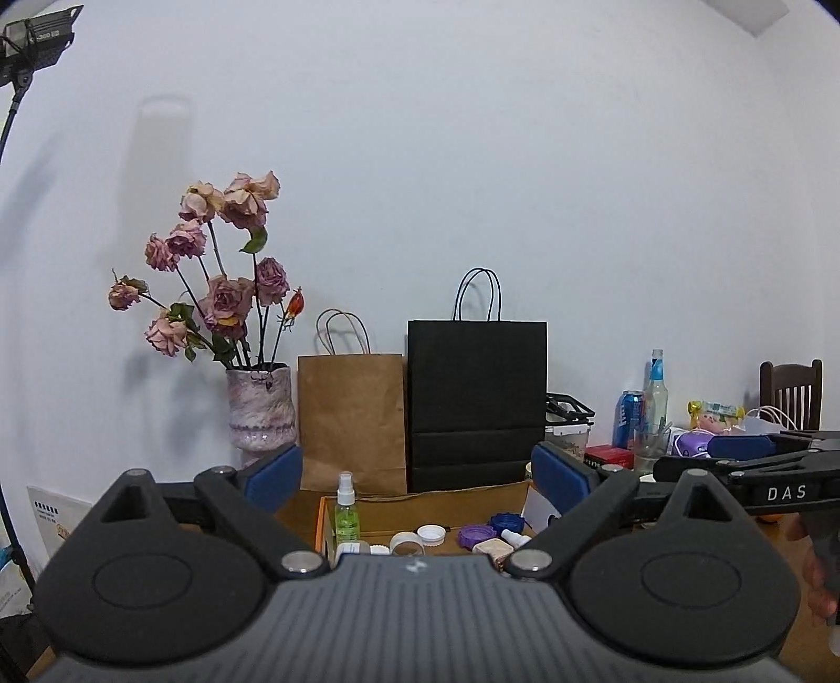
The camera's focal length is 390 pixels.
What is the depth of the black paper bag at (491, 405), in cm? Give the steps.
Actual size ~ 25.7 cm
Edge pixels: (408, 405), (545, 405)
Apparent size = 545 - 408 = 137 px
Distance = focal length * actual size / apparent size = 390 * 25.7 / 137 = 73.2 cm
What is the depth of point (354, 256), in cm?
77.2
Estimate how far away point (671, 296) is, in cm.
85.0
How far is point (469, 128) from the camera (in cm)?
77.6
